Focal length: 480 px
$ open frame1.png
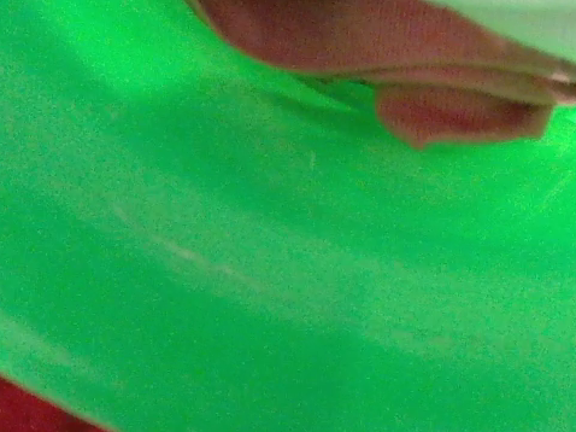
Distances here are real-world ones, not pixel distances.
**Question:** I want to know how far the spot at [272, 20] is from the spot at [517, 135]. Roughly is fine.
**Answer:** 0.04 m

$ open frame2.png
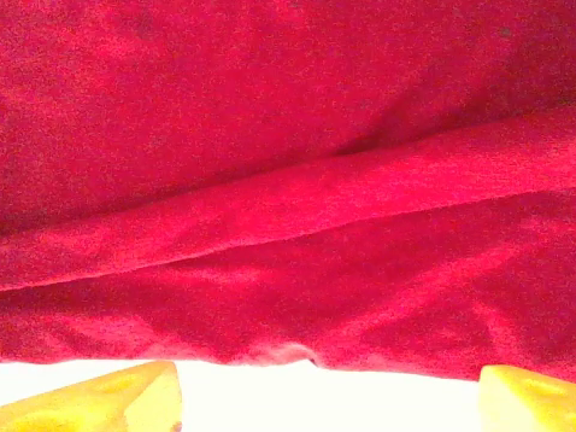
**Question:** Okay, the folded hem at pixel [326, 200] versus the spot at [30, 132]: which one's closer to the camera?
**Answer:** the folded hem at pixel [326, 200]

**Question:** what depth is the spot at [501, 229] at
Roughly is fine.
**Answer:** 0.17 m

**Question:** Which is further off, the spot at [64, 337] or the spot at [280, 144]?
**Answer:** the spot at [64, 337]

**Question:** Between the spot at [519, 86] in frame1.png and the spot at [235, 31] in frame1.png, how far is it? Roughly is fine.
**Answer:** 0.04 m

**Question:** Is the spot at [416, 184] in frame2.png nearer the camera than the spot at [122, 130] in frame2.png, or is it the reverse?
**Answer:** the spot at [416, 184] in frame2.png

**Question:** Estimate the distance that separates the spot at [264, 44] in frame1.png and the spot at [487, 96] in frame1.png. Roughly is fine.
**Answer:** 0.03 m

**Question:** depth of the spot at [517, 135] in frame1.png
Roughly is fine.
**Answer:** 0.07 m

